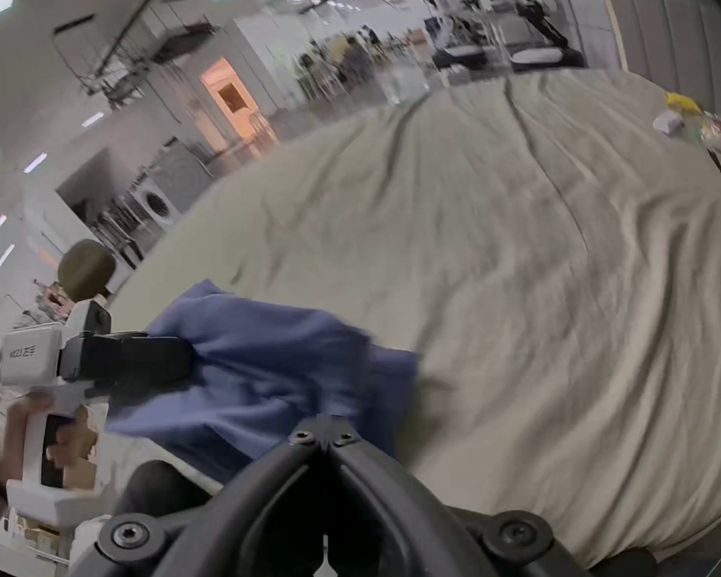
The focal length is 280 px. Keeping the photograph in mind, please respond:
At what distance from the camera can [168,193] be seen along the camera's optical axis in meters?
2.122

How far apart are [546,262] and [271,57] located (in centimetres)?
775.2

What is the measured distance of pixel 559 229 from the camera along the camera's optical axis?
0.260 m

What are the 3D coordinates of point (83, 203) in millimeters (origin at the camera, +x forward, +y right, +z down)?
(4463, -6819, -2271)

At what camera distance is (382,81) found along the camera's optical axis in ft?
14.491

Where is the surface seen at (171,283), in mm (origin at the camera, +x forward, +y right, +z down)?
(594, -469, -17)

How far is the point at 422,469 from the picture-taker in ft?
0.574

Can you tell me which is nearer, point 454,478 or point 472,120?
point 454,478

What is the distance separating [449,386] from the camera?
0.210m

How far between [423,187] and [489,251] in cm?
17.4

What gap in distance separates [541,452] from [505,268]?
171 mm

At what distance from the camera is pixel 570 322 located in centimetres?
19.8

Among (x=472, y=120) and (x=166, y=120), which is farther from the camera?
(x=166, y=120)

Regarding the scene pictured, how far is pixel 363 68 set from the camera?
5.090 meters

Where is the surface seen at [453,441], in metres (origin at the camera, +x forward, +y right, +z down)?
(0.180, 0.071, 0.110)

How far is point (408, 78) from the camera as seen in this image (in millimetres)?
3841

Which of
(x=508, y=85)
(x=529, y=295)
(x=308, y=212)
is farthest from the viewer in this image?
(x=508, y=85)

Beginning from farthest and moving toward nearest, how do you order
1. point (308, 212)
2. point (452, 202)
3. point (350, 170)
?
point (350, 170), point (308, 212), point (452, 202)

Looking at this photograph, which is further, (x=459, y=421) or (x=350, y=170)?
(x=350, y=170)

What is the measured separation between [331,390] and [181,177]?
2930 mm

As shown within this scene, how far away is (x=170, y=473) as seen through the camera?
230 millimetres

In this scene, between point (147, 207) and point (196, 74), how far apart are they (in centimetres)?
615.6

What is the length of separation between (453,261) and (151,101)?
8.943 metres
